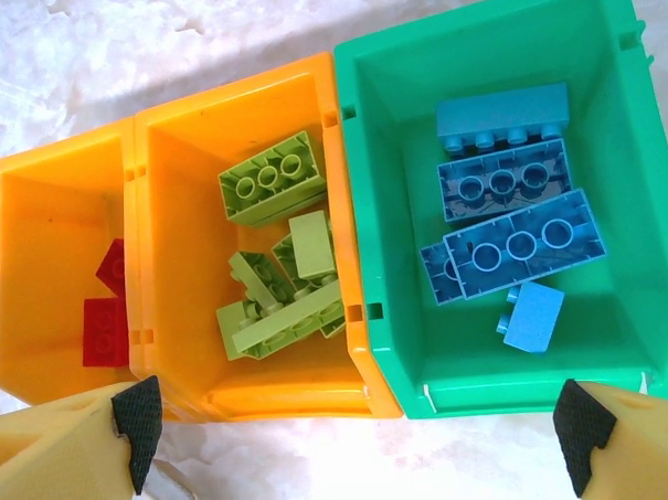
Query: If the green brick at x=281, y=180 and the blue lego at x=536, y=241 traded places in a tray, with the blue lego at x=536, y=241 moving to where the green brick at x=281, y=180 is, which way in the image would the blue lego at x=536, y=241 move, right or left? Answer in JSON.
Result: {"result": "left"}
Query: Which sideways error, right or left from the camera's view, does the red lego at x=106, y=350 have when the gripper is the reference? Answer in JSON.
Result: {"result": "left"}
Query: If you crop this photo from the top edge downward, is the blue lego at x=536, y=241 the last of the two to be cut away, compared with the red lego at x=106, y=350? Answer in JSON.
Result: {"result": "no"}
Query: A horizontal scan of the image sees the red lego at x=106, y=350 before the green brick at x=281, y=180. At which edge, left or right, does the scan finish? Answer in JSON.
Result: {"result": "right"}
Query: Of the red lego at x=106, y=350 and the blue lego at x=536, y=241, is the red lego at x=106, y=350 the one that isn't nearer the camera? Answer in JSON.
Result: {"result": "yes"}
